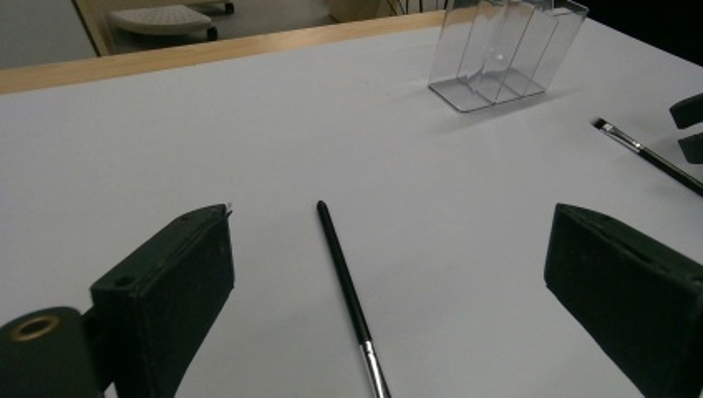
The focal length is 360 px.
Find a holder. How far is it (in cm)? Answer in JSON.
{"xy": [506, 37], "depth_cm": 30.3}
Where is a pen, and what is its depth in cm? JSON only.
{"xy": [372, 364], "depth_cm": 17.9}
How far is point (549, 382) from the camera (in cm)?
18.1
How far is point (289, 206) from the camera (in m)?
0.25
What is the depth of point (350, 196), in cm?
26.1
